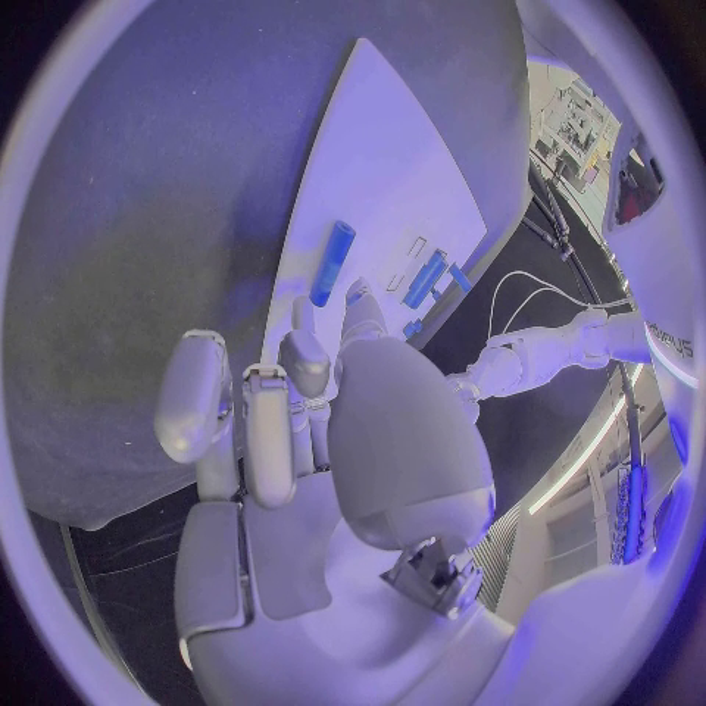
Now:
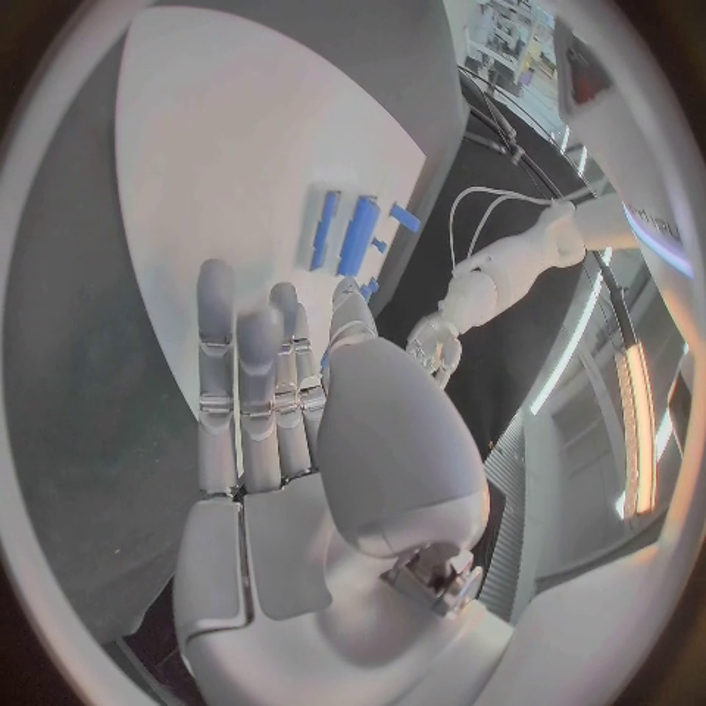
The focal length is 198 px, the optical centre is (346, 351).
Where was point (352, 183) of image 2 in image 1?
[431, 236]
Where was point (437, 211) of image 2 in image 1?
[484, 281]
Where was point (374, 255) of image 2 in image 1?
[429, 300]
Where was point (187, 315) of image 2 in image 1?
[303, 275]
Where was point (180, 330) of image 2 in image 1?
[294, 282]
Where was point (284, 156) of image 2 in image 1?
[400, 200]
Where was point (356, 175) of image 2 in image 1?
[435, 231]
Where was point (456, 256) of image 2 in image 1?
[493, 329]
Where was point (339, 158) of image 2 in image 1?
[429, 214]
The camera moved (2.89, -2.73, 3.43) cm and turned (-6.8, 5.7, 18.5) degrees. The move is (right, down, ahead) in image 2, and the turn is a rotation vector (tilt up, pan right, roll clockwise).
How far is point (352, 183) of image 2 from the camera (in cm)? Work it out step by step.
Same point in image 1: (431, 236)
Lens distortion: too large to triangulate
Depth ~ 15.1 cm
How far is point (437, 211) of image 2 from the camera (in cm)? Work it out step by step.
Same point in image 1: (484, 281)
Lens distortion: too large to triangulate
Depth ~ 61.4 cm
